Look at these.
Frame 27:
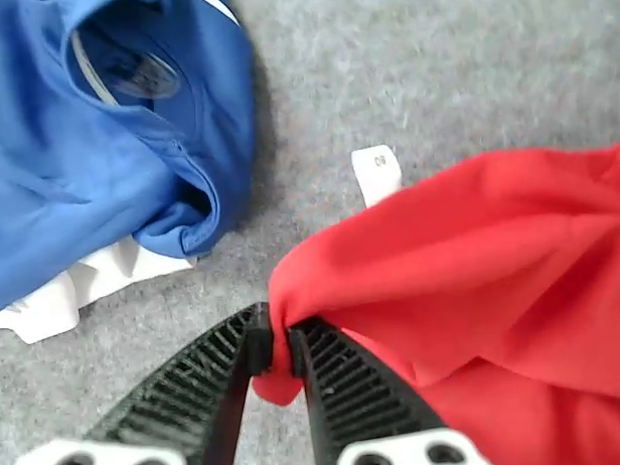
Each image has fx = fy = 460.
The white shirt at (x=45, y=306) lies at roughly twenty-two centimetres from the camera.
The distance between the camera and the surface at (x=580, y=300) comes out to sixteen centimetres.
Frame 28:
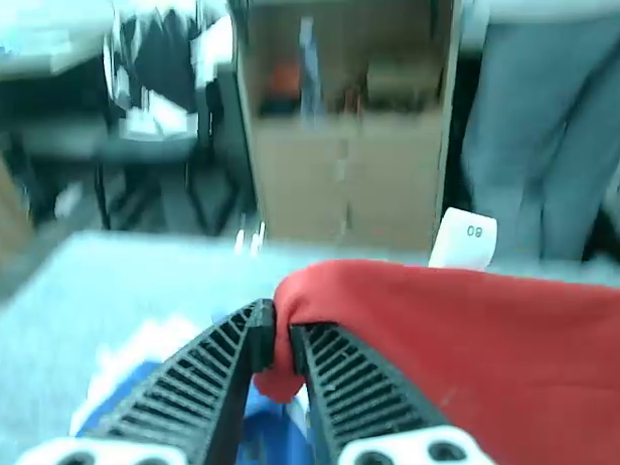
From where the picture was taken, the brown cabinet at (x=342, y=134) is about one hundred fourteen centimetres away.
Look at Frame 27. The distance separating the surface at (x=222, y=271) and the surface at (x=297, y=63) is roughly eleven centimetres.
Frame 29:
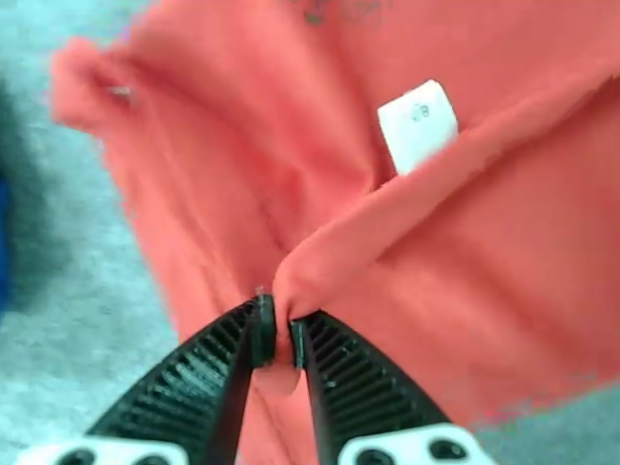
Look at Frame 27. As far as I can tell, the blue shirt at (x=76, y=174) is twenty centimetres from the camera.
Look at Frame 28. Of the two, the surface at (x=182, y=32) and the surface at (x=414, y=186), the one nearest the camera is the surface at (x=414, y=186).
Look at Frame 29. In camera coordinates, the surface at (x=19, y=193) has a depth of fifteen centimetres.
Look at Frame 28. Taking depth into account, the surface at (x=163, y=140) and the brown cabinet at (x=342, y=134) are seventy-eight centimetres apart.
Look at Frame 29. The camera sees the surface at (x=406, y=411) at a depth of eight centimetres.
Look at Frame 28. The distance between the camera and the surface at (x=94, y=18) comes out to one hundred fifty-four centimetres.
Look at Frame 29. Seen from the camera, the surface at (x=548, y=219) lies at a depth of fourteen centimetres.
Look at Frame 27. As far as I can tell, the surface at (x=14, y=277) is twenty centimetres from the camera.
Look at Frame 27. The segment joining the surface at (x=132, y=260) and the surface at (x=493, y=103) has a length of eighteen centimetres.
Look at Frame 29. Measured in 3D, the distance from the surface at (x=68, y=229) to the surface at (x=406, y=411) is twelve centimetres.
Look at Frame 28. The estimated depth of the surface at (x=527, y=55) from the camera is eighty-seven centimetres.
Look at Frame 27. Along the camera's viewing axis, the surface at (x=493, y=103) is twenty-one centimetres out.
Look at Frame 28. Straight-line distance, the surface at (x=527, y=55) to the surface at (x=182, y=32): one hundred four centimetres.
